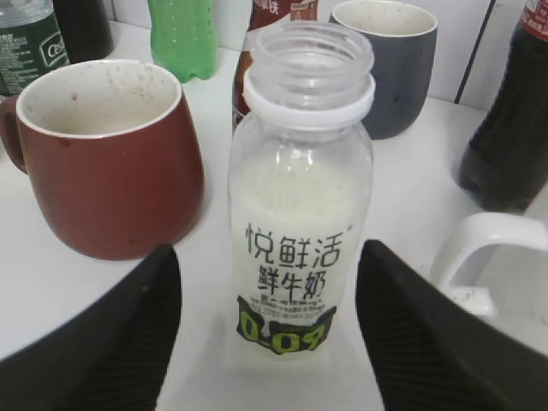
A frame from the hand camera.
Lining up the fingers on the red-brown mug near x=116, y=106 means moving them 90 mm left and 14 mm up.
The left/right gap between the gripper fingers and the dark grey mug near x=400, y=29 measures 106 mm right.
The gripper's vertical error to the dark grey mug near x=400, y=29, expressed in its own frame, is 50 mm up.
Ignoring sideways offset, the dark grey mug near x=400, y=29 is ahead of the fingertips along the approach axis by 253 mm.
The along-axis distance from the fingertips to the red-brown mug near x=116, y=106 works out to 153 mm.
